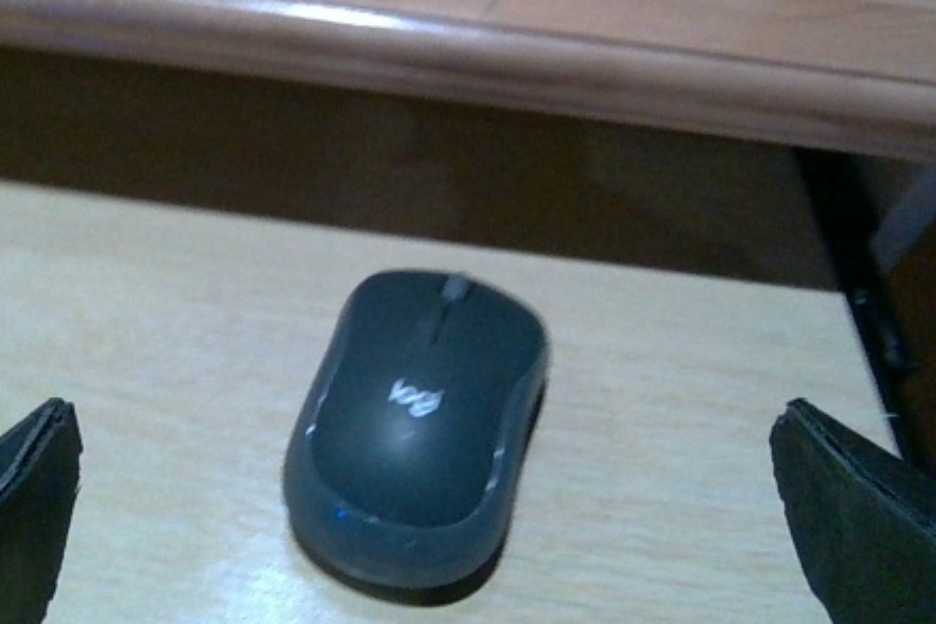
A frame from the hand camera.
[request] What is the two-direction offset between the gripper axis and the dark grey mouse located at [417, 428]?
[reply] The in-plane displacement from the gripper axis to the dark grey mouse located at [417, 428] amounts to 0.008 m to the right and 0.067 m down.
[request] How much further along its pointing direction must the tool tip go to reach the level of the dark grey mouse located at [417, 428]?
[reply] The axial distance from the jaws to the dark grey mouse located at [417, 428] is 0.075 m.
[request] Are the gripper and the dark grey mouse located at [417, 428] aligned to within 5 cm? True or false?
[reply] False.
